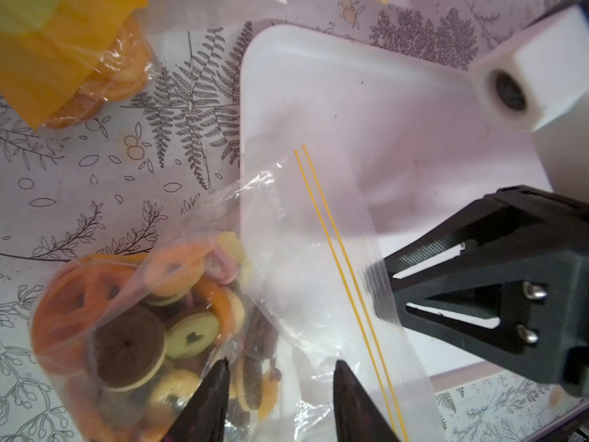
Question: Tell me the gap between the fingertips and the ziploc bag seen at column 64, row 57. Reply in plain English.
Answer: Straight-line range from the fingertips to the ziploc bag seen at column 64, row 57: 156 millimetres.

Question: Is the white tray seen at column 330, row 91 at a distance of less than 340 millimetres from the tips of the gripper fingers?
Answer: yes

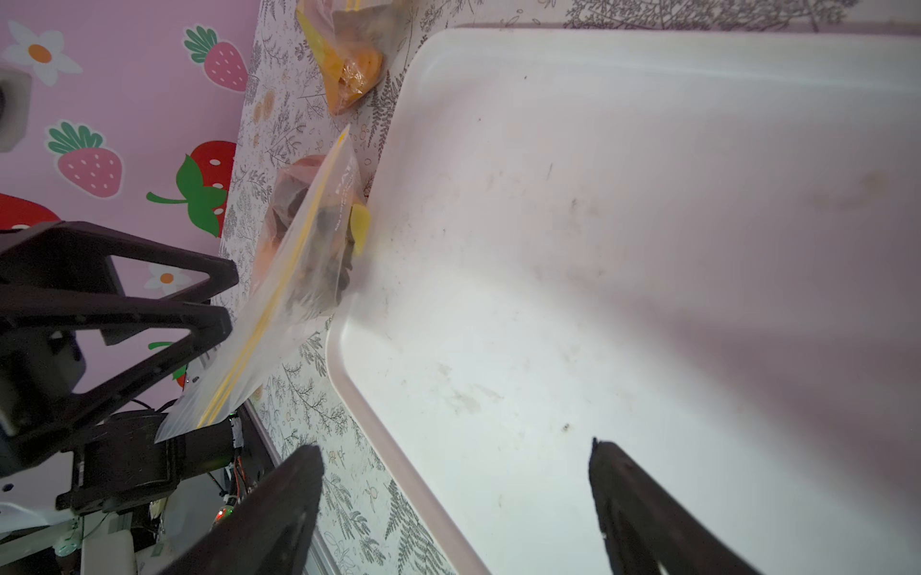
Question: Tell me the gap between the fingertips and the ziploc bag seen at column 350, row 28. Reply in plain English.
Answer: Straight-line range from the fingertips to the ziploc bag seen at column 350, row 28: 286 millimetres.

Question: Is the white tray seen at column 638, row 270 at a distance of less than 200 millimetres from the tips of the gripper fingers?
Answer: yes

